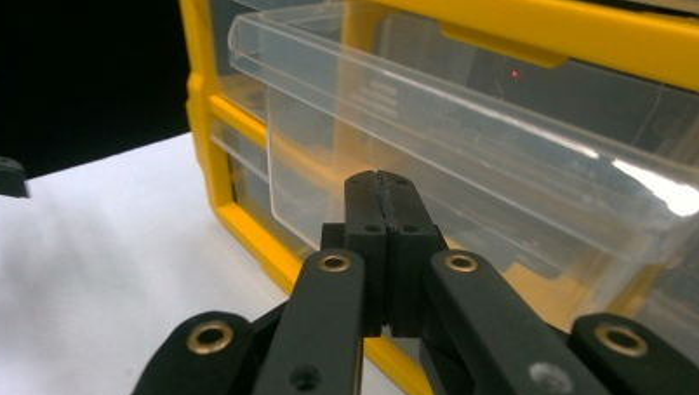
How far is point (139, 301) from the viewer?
0.860 feet

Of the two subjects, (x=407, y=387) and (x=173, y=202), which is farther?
(x=173, y=202)

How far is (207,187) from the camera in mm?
305

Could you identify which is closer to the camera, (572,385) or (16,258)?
(572,385)

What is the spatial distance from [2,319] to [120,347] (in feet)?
0.27

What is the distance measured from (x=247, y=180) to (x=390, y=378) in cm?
16.6

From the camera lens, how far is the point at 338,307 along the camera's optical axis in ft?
0.20

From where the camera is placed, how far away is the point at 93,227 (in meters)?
0.31

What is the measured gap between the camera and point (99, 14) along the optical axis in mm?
710

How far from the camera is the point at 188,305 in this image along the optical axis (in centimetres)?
26.3

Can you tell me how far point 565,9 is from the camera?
9.6cm

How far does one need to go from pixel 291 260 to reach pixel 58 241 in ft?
0.63

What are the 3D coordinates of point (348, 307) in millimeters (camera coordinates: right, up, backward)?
(0, -18, -62)

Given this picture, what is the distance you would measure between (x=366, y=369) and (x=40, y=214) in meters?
0.30

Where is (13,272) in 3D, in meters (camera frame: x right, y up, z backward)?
(-0.244, -0.054, -0.270)

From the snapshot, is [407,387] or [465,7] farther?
[407,387]

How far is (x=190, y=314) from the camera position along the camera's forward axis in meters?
0.26

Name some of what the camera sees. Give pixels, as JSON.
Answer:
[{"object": "clear drawer", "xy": [465, 152]}]
